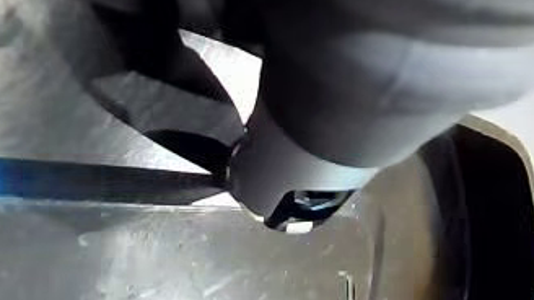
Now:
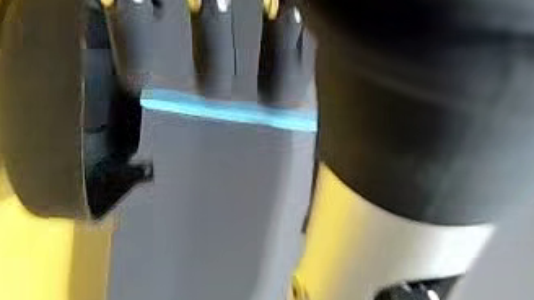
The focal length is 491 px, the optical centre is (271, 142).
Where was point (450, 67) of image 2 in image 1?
on the gripper
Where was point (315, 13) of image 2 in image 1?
on the gripper
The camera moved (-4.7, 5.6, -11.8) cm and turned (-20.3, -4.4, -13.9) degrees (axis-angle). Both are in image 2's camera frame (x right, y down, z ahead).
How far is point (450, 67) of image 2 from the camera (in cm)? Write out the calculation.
Same point in image 1: it moves with the camera, so can't triangulate
Estimated depth ≈ 6.2 cm
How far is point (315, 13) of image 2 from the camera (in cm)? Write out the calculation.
Same point in image 1: it moves with the camera, so can't triangulate
Estimated depth ≈ 7.3 cm
